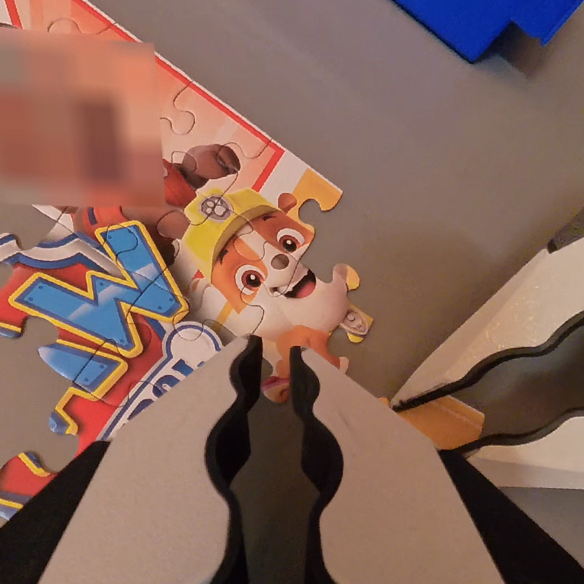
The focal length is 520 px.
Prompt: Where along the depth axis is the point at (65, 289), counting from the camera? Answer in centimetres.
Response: 15.3 centimetres

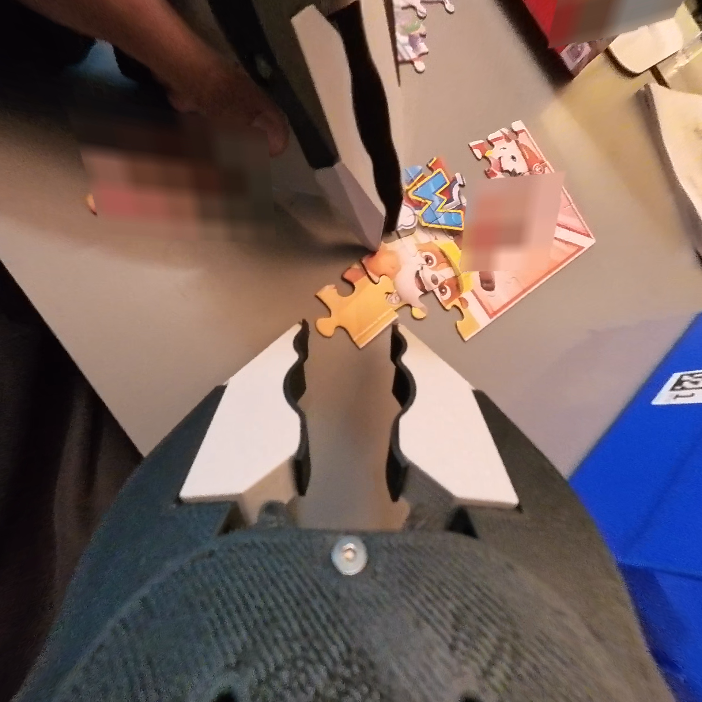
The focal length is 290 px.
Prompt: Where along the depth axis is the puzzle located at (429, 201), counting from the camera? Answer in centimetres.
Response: 20.1 centimetres

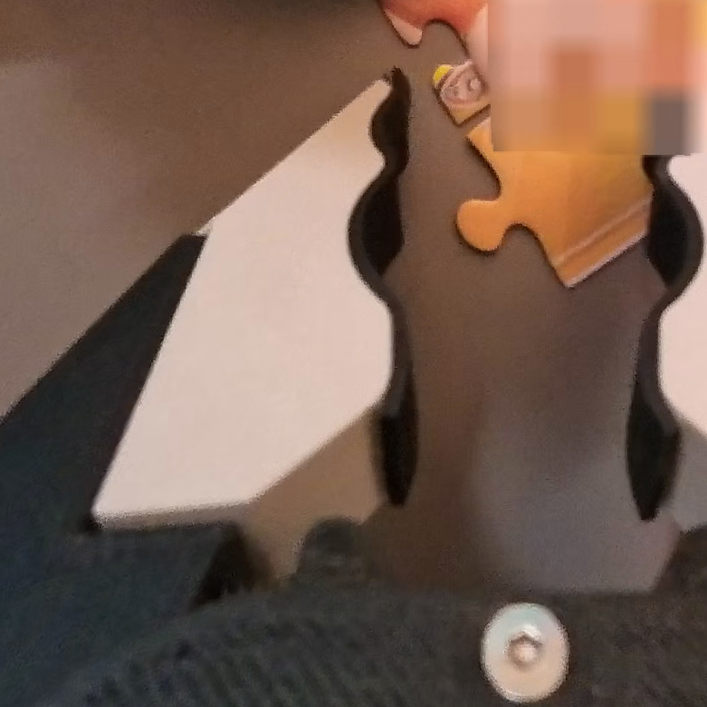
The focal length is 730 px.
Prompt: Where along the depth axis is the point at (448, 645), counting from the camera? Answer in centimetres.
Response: 5.7 centimetres

